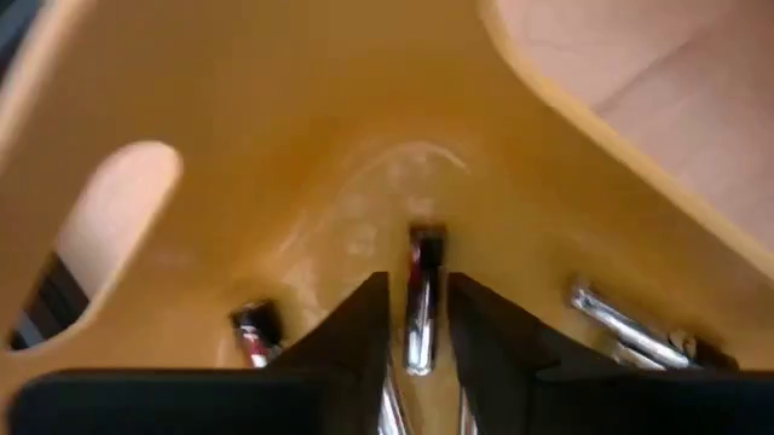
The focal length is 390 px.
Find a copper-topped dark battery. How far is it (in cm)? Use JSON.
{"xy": [426, 235], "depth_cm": 10.8}
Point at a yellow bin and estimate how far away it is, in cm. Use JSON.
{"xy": [356, 116], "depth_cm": 10.7}
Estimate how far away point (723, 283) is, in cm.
9.7
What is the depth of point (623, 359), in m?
0.105
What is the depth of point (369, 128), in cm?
10.9
